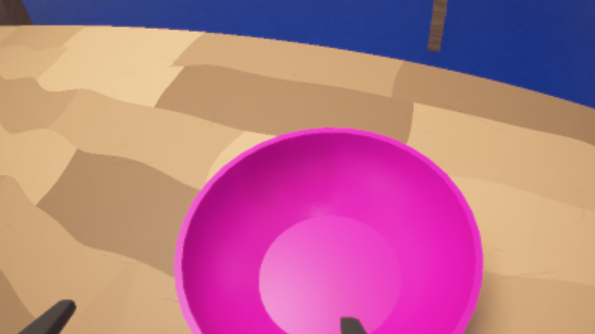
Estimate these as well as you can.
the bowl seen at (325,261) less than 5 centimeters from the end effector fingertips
Nope
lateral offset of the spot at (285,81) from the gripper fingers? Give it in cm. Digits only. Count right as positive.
+2.2
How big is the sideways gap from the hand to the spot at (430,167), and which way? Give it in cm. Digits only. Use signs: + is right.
+8.7
